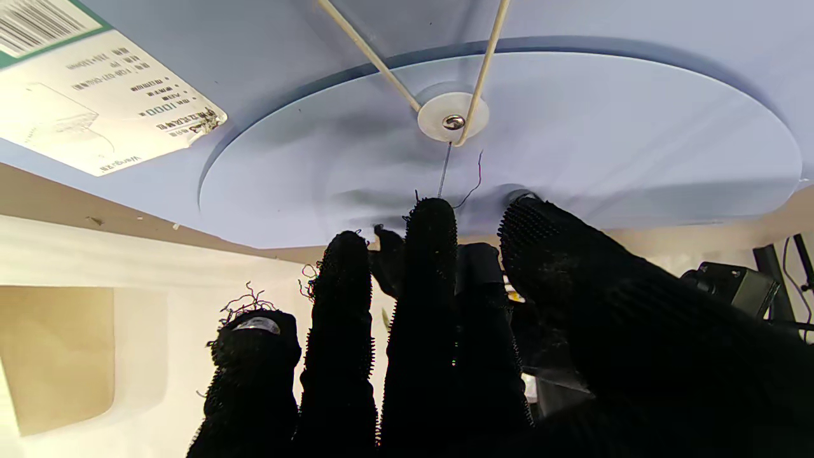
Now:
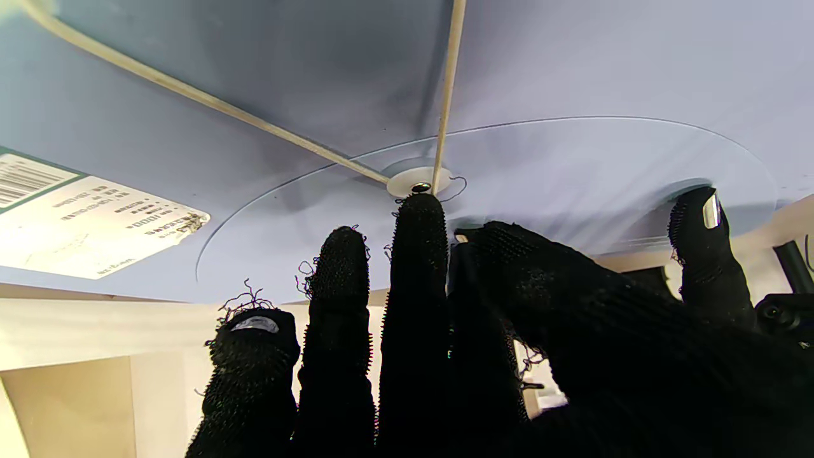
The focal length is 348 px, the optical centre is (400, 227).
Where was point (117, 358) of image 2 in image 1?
[100, 288]
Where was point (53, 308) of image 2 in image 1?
[35, 228]
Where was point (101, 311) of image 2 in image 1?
[86, 238]
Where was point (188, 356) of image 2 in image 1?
[174, 296]
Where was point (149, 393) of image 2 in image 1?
[131, 327]
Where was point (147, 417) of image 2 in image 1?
[128, 351]
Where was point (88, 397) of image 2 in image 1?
[67, 323]
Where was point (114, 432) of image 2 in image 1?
[92, 361]
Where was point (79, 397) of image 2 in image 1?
[59, 322]
